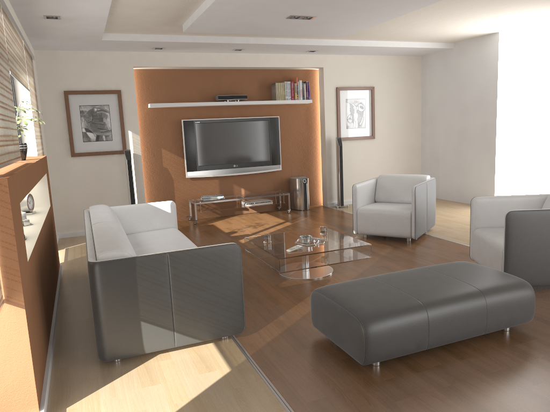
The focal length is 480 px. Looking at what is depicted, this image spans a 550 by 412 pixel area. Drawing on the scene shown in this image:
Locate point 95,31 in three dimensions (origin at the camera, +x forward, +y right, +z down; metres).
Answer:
(5.25, -1.98, -1.93)

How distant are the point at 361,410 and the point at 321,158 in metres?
6.14

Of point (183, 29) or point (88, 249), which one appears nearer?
point (88, 249)

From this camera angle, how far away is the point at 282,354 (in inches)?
114

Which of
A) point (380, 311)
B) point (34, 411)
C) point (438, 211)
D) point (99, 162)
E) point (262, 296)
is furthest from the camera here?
point (438, 211)

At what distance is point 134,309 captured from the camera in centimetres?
282

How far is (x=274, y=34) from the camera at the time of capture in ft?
19.3

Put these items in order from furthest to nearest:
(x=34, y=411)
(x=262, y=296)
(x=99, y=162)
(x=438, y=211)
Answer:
(x=438, y=211) → (x=99, y=162) → (x=262, y=296) → (x=34, y=411)

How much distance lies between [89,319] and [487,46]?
6.61 meters

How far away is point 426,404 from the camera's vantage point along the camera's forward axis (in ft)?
7.63

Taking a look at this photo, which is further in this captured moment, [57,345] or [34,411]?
[57,345]

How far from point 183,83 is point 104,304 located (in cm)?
508

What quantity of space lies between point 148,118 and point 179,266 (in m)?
4.69

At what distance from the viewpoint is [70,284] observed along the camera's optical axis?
14.7 ft

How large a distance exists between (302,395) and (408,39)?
20.2 feet

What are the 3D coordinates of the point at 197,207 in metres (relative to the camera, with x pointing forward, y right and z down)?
(7.54, -1.22, 0.03)

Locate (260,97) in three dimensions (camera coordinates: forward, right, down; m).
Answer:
(7.69, -0.23, -1.75)

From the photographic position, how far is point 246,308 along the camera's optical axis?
3677mm

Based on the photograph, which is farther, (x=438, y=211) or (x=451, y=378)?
(x=438, y=211)

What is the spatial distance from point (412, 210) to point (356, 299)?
2.75 metres

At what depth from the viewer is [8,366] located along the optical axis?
2.23 meters

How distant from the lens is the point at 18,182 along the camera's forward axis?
248cm

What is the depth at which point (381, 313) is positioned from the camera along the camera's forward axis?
2.64 metres
